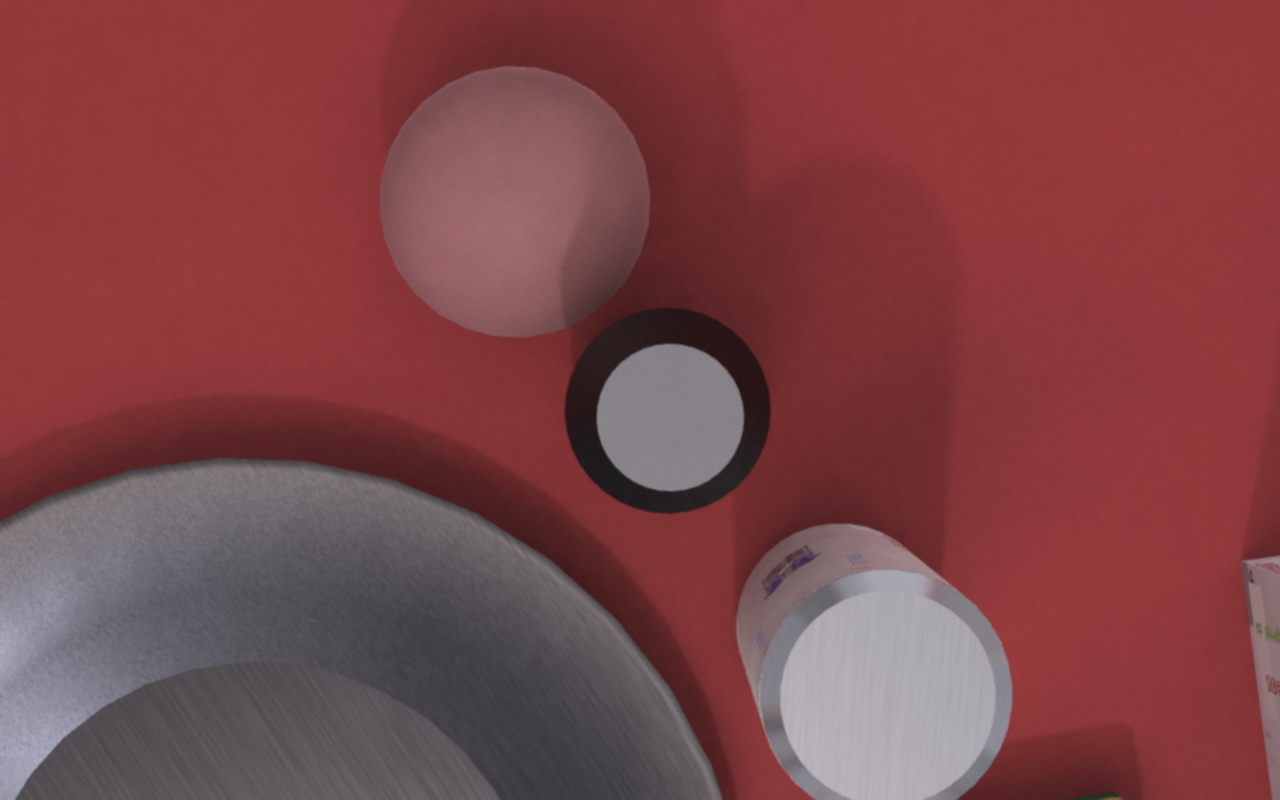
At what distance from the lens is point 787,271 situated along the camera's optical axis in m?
0.657

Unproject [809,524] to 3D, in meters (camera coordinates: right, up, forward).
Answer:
(0.044, -0.033, 0.659)

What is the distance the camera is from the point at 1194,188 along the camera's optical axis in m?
0.657

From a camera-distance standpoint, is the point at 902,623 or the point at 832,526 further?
the point at 832,526

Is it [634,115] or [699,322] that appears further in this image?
[634,115]

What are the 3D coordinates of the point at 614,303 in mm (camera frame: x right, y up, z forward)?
(-7, 25, 658)

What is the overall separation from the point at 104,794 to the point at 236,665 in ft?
0.158

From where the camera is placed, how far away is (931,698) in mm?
526

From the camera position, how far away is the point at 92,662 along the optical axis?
65.2 cm

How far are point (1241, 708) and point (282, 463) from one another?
0.843 feet

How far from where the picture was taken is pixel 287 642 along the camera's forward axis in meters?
0.654

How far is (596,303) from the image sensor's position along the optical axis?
615 mm

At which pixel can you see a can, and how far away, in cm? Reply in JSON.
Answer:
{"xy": [871, 669], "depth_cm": 52.6}

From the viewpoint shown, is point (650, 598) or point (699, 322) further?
point (650, 598)

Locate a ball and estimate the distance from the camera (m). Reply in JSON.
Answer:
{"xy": [515, 201], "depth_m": 0.590}

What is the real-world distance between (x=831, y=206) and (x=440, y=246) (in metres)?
0.115

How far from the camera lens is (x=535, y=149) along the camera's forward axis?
59.2 centimetres

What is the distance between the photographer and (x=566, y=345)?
65.8 cm

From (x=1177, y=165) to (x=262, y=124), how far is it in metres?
0.238
